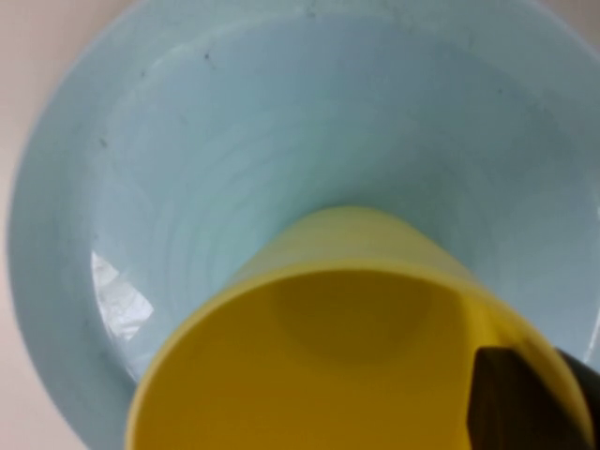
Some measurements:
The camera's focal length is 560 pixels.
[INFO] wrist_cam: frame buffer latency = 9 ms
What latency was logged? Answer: 9 ms
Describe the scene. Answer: A yellow cup-like container is seen close up, in front of or inside a wider, pale blue round container. A dark object, probably part of the gripper, shows at the lower right. The surface around them is pale, and the image is slightly blurry.
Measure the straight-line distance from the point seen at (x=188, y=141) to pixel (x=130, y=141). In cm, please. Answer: Estimated: 1.9 centimeters.
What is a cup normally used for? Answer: A cup is normally used for holding drinks.
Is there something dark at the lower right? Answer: Yes, a dark object.
